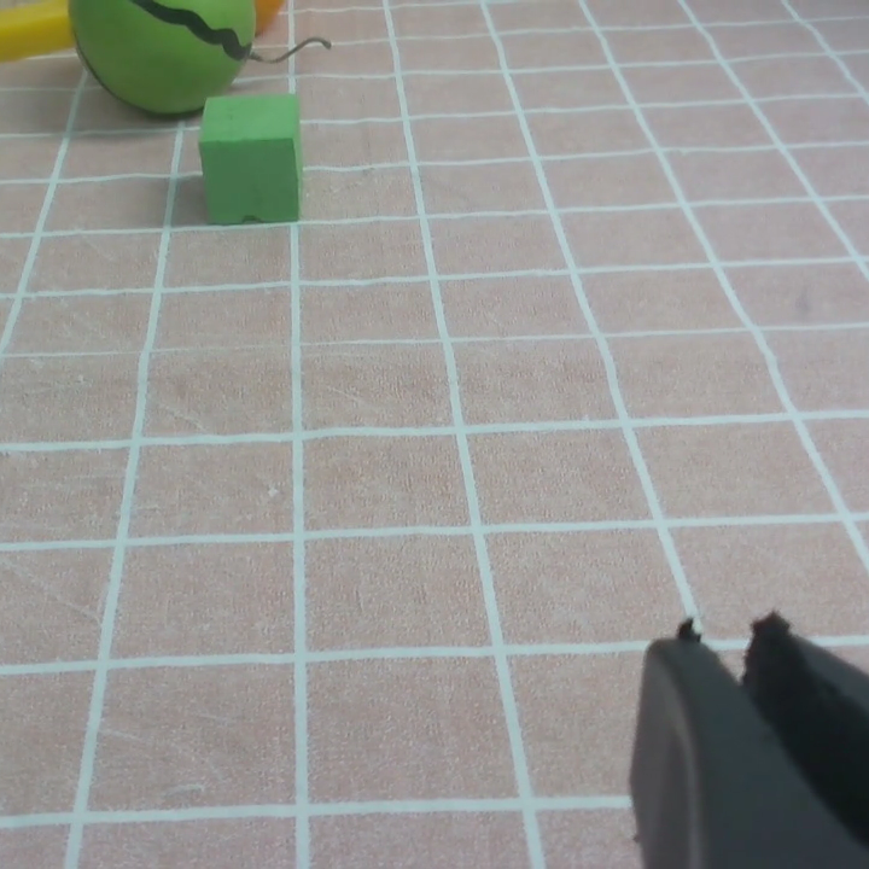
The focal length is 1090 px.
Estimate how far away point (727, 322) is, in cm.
36.5
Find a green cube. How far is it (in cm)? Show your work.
Pixel: (250, 158)
Endpoints: (248, 96), (252, 222)
Size in pixels = √((252 − 248)² + (222 − 96)²) = 126 px
True size ≈ 4.6 cm
Distance from the camera = focal length × true size ÷ size in pixels = 1090 × 4.6 ÷ 126 = 39.8 cm
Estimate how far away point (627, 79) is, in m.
0.499
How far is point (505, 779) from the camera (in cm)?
24.7
